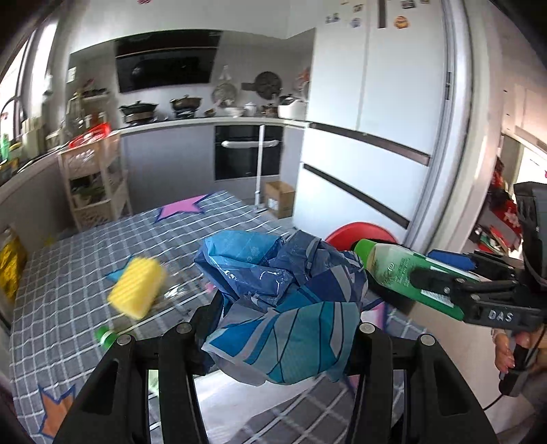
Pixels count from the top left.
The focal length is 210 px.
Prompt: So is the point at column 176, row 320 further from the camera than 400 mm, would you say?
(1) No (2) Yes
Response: (1)

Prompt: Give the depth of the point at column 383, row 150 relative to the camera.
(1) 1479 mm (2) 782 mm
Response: (2)

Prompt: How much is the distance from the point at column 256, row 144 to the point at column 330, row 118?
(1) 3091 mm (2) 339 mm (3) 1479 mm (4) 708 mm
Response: (4)

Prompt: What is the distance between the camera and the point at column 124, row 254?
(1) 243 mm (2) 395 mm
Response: (2)

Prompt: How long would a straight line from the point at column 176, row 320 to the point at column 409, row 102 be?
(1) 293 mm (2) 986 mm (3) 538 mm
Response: (2)

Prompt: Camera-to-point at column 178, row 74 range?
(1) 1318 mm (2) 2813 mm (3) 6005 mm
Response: (1)

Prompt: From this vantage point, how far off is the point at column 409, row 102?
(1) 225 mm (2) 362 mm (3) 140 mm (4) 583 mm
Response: (4)

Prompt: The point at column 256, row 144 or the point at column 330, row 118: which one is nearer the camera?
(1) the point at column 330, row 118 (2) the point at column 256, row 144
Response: (1)

